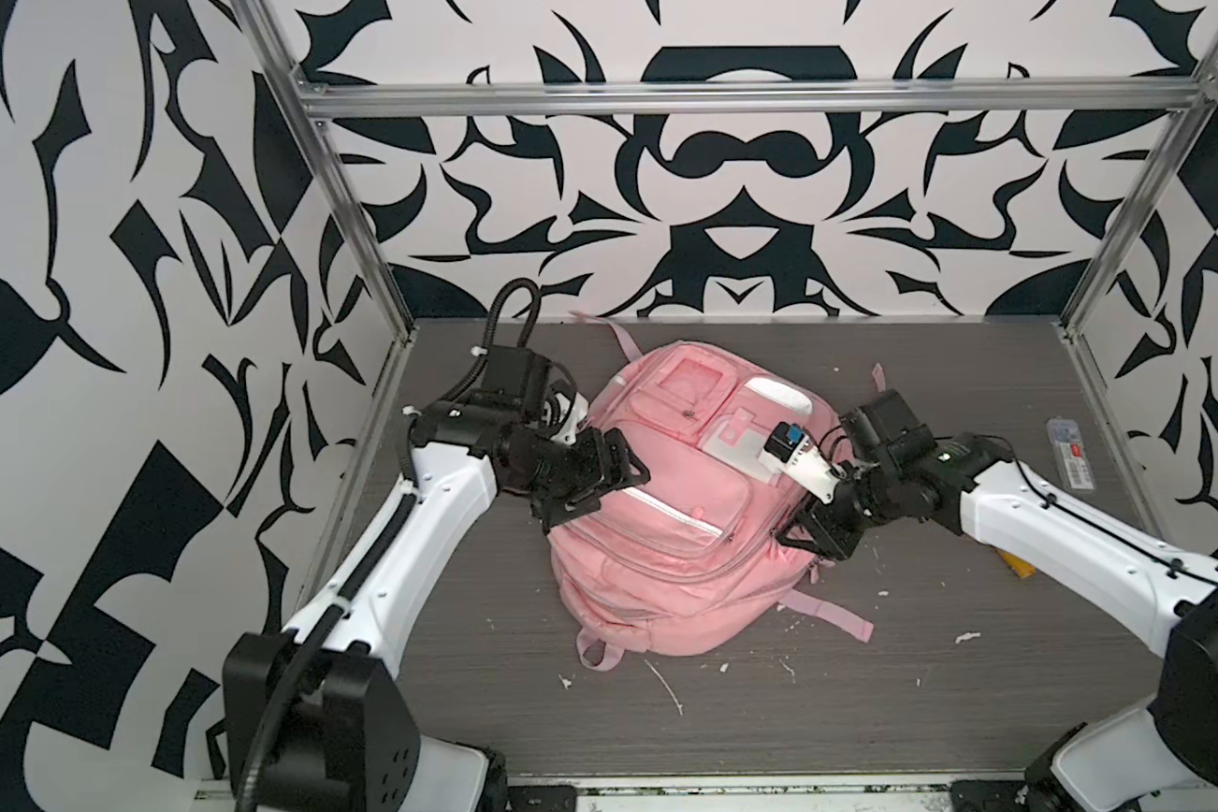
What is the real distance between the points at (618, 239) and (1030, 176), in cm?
64.9
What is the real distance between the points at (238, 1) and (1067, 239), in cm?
121.0
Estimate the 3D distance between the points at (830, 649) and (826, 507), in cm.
24.6
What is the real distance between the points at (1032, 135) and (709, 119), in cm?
47.0
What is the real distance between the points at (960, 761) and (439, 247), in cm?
104.5
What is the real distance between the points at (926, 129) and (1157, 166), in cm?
34.1
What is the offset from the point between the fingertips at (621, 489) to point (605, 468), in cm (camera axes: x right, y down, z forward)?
-0.4, -3.5, -9.5
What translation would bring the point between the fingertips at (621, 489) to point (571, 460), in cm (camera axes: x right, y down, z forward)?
-3.9, -4.3, -9.8
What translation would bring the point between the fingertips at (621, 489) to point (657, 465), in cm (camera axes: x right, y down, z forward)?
3.2, -1.5, 12.6
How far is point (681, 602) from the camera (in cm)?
82.3
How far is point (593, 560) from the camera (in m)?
0.862
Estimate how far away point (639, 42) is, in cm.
91.6
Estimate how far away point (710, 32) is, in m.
0.915
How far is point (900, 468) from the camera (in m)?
0.659
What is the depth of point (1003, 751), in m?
0.810
